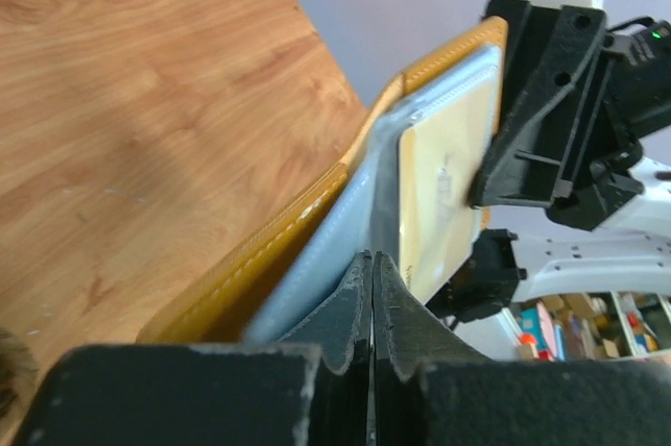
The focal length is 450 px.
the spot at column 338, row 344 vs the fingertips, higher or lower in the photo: lower
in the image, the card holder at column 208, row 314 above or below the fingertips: below
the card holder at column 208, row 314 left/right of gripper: left
